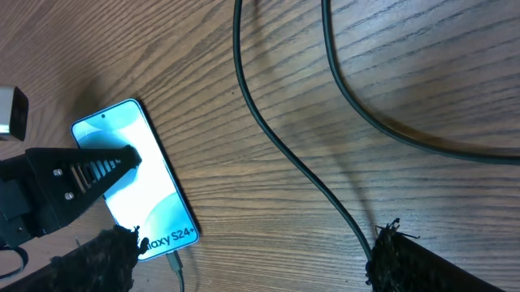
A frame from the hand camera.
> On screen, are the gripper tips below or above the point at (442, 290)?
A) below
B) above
B)
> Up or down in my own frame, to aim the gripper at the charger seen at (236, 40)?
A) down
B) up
B)
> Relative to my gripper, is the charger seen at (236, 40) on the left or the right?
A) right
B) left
B)
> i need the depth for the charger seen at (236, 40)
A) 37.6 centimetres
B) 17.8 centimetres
B)
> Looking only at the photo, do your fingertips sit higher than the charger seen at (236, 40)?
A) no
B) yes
A)
